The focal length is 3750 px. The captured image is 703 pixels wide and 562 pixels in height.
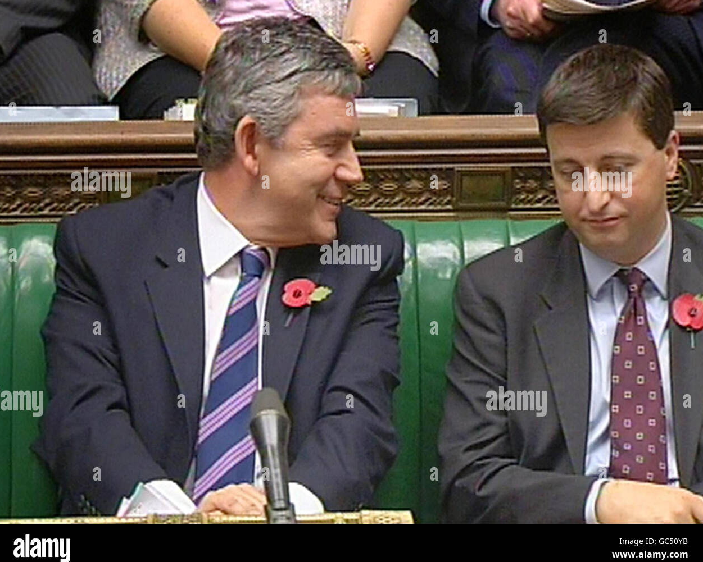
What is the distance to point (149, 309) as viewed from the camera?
5.24 m

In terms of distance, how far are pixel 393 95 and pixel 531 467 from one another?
1.51 meters

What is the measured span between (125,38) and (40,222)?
0.76 metres

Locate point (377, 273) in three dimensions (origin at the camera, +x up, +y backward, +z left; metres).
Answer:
(0.01, -5.38, -0.04)

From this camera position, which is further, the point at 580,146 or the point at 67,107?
the point at 67,107

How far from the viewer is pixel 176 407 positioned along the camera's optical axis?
5191 millimetres

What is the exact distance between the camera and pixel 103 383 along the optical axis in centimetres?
518

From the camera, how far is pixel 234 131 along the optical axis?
5270 mm

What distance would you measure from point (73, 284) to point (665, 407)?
886mm

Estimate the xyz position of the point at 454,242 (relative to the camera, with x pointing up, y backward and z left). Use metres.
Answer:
(0.06, -5.75, -0.16)

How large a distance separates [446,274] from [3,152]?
707 millimetres

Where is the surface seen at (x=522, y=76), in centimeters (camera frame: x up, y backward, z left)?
(36, -649, -30)

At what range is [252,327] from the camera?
5.27m

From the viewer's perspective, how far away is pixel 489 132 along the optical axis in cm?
582

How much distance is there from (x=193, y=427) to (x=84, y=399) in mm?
156

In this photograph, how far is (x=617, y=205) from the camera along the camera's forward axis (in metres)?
5.05

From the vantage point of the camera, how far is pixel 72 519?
4.14m

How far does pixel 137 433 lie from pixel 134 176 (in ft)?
2.37
